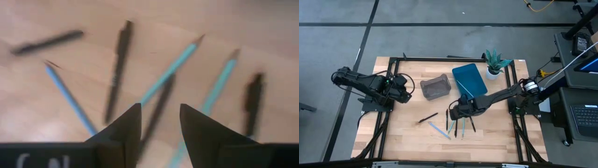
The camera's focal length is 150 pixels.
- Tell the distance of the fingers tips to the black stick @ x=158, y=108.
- 3.2 in.
